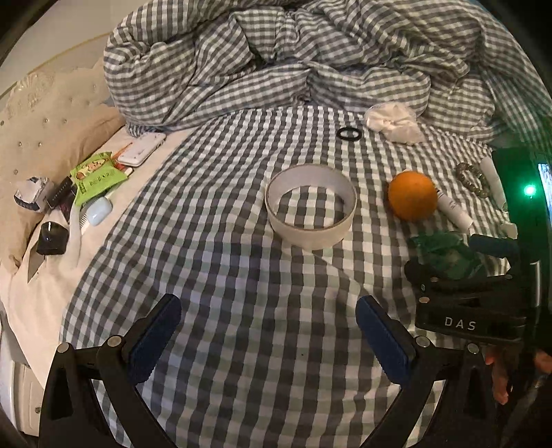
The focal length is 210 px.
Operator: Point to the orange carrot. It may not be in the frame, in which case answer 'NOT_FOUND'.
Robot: NOT_FOUND
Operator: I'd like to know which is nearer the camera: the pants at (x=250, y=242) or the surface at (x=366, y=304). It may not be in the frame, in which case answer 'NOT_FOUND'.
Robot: NOT_FOUND
Operator: Give the pixel coordinates of a green packet. It may not be in the frame, in which case answer 'NOT_FOUND'.
Robot: (x=98, y=175)
Operator: Give the depth of the rumpled checked duvet at (x=310, y=58) relative to the camera. It may not be in the frame, in which case answer 'NOT_FOUND'.
Robot: Approximately 11.6 inches.
Operator: Does the photo show a tape roll? Return a boolean.
Robot: true
Operator: the depth at the surface at (x=252, y=378)?
Robot: Maybe 4.9 inches.
Operator: Between the surface at (x=240, y=359) and the surface at (x=260, y=72), which is at greater depth?
Robot: The surface at (x=260, y=72) is farther.
